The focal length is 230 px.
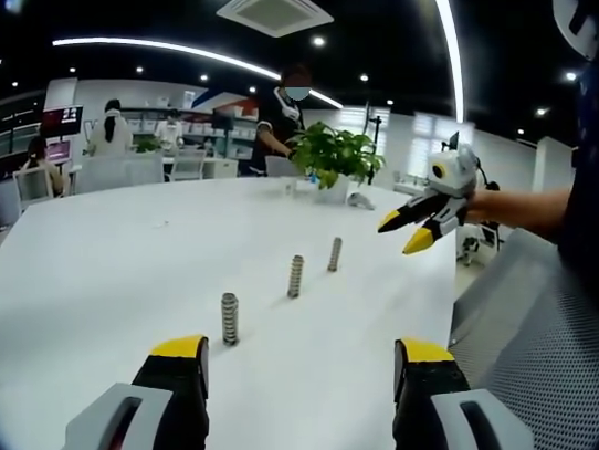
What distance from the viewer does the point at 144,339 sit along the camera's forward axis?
177 millimetres

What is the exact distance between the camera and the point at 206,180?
3.854ft

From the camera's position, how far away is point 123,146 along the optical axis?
1.755 metres

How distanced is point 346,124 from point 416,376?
5669mm

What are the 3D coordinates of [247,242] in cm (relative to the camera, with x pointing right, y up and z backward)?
(-10.5, -3.5, -45.8)

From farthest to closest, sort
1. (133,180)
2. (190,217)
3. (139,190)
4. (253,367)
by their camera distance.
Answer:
(133,180)
(139,190)
(190,217)
(253,367)

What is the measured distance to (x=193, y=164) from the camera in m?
2.819

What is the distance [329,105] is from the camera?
5112mm

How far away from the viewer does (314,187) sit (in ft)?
4.276

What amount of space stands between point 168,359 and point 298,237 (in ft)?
1.497

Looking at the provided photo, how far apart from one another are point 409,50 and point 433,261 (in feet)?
11.507

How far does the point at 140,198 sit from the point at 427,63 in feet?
12.916

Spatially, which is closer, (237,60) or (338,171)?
(338,171)

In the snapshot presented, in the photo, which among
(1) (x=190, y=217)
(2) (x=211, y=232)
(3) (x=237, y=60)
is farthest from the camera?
(3) (x=237, y=60)

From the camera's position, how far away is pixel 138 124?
3.483 metres

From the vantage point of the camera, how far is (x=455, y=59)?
5.954ft

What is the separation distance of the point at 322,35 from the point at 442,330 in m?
3.857

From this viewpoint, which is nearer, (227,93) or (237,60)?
(237,60)

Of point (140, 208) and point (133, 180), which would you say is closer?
point (140, 208)

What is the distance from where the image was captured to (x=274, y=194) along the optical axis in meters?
1.006

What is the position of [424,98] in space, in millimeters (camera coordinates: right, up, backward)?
(2469, 2543, -3678)

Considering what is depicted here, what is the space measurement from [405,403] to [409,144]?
5101mm

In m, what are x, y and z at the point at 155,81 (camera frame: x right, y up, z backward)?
(-2.974, 2.954, -3.431)
